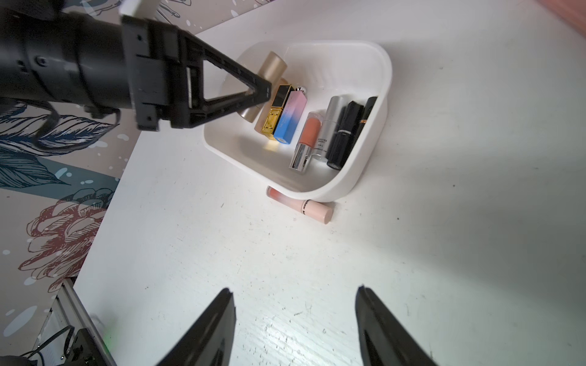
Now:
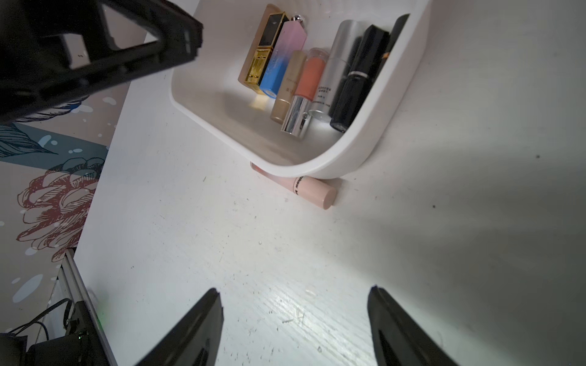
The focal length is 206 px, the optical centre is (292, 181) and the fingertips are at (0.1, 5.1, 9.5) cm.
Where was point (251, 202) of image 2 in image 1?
[265, 222]
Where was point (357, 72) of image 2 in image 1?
[344, 130]
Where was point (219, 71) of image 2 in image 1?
[236, 122]
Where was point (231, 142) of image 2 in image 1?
[256, 174]
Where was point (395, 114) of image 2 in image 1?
[370, 158]
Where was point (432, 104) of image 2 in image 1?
[394, 152]
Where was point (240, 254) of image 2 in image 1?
[256, 264]
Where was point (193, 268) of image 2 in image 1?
[211, 281]
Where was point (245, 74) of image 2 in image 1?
[261, 125]
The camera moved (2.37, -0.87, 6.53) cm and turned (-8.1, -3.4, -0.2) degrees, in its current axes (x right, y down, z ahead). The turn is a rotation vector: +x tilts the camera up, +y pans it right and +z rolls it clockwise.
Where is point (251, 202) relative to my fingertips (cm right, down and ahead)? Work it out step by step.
Match in image 1: (265, 222)
Lens distortion: small
Corrected for the turn = (265, 222) rotated by (8.1, 3.4, 0.2) degrees = (278, 192)
Disparity in x = 278 − 251 = 27 px
Pixels from centre = 278 − 292 = -14 px
Depth = (focal length × move right − pixels from centre × move ahead) ÷ disparity = (206 × 2.37 − (-14) × 6.53) ÷ 27 = (488.22 − (-91.42)) ÷ 27 = 579.64 ÷ 27 = 21.5 cm
Right of the camera ≈ -4.3 cm
Down from the camera ≈ 2.0 cm
From the fingertips = (right, down, depth) − fingertips = (-4.3, 2.0, 21.5) − (0.1, 5.1, 9.5) = (-4.4, -3.1, 12.0) cm
Between the fingers? no
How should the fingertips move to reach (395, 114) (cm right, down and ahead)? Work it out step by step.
Match in image 1: (370, 158)
Lens distortion: small, but non-square pixels can throw off triangulation
Estimated depth ≈ 15.7 cm
Right of the camera ≈ 7.8 cm
Down from the camera ≈ -4.8 cm
From the fingertips = (right, down, depth) − fingertips = (7.8, -4.8, 15.7) − (0.1, 5.1, 9.5) = (7.7, -9.9, 6.2) cm
Between the fingers? no
